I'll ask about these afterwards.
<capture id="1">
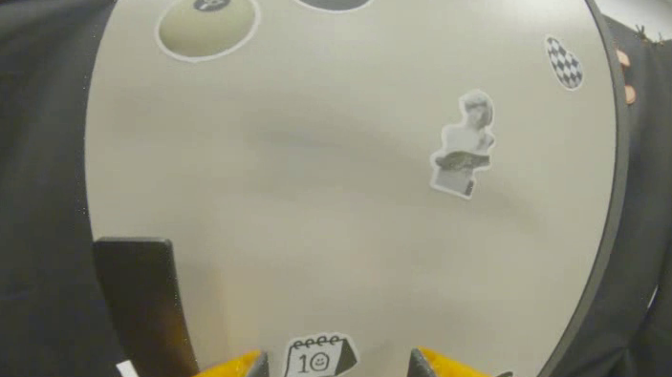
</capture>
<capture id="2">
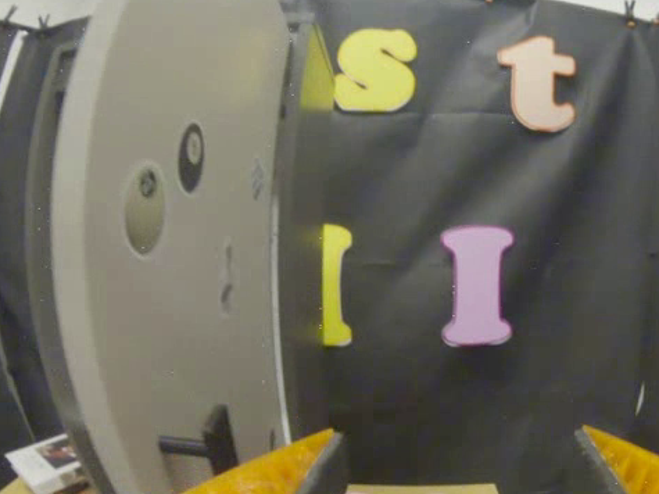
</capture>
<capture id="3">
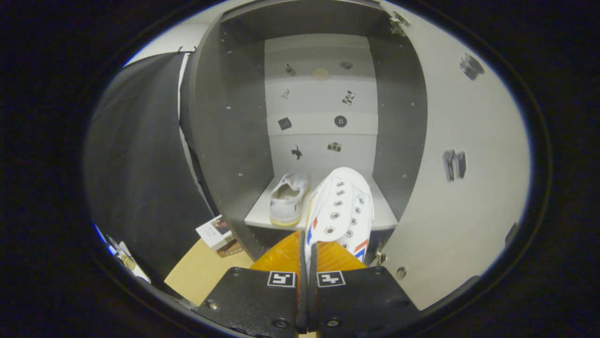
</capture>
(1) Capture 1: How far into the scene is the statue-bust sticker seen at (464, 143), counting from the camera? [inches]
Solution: around 5.9 inches
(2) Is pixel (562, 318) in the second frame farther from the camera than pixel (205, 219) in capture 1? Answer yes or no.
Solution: yes
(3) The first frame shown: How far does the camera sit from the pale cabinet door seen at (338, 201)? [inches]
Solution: around 5.6 inches
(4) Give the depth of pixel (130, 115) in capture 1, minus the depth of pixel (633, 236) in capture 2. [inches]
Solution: -29.9 inches
